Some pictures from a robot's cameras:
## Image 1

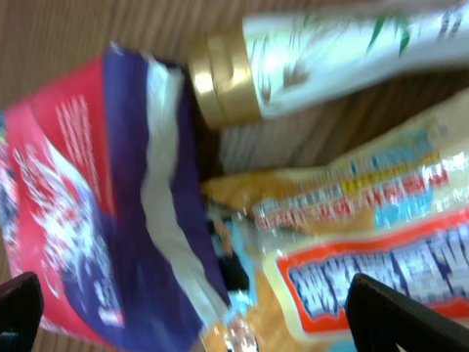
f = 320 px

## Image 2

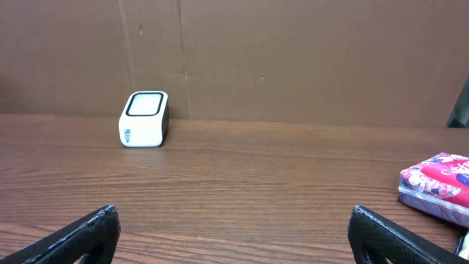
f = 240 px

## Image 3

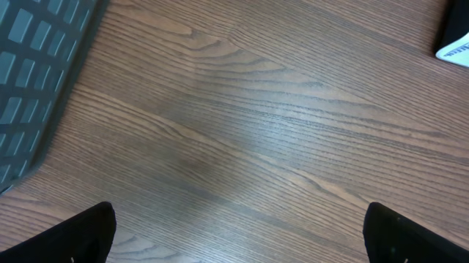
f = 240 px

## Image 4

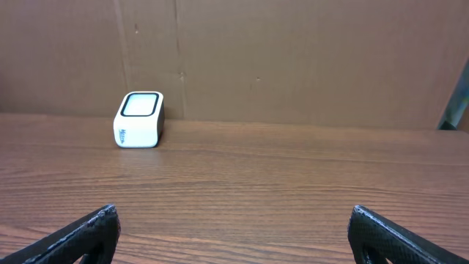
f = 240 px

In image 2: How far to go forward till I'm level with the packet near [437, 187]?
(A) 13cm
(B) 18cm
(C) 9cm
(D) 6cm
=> (B) 18cm
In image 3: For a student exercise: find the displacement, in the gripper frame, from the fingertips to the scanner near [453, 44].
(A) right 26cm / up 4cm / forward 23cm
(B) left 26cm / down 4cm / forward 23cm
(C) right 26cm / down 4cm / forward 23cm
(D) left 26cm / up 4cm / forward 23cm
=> (A) right 26cm / up 4cm / forward 23cm
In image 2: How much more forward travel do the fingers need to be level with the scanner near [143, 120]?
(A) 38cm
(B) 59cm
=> (A) 38cm
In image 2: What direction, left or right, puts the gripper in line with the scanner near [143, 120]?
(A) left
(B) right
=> (A) left
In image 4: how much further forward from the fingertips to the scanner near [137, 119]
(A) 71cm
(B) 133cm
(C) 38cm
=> (C) 38cm
